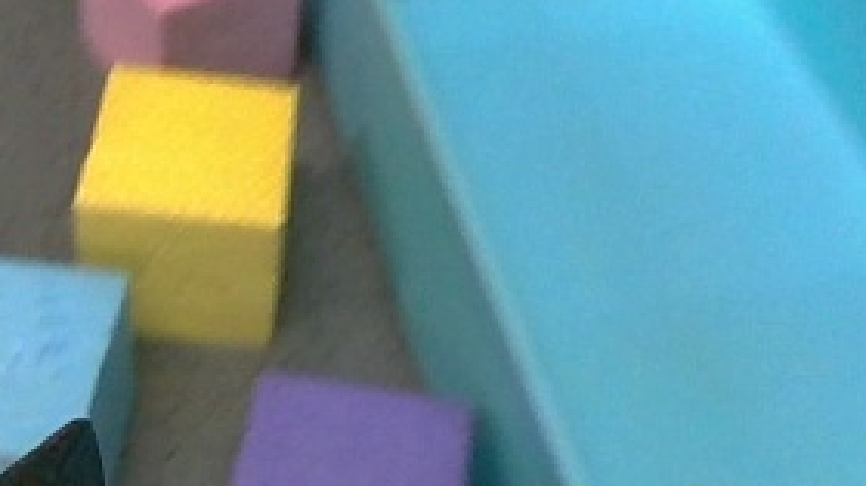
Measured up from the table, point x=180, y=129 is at 0.066 m.
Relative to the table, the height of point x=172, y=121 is 0.066 m.
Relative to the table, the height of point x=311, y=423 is 0.062 m.
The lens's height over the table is 0.333 m.
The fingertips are 0.249 m off the table.
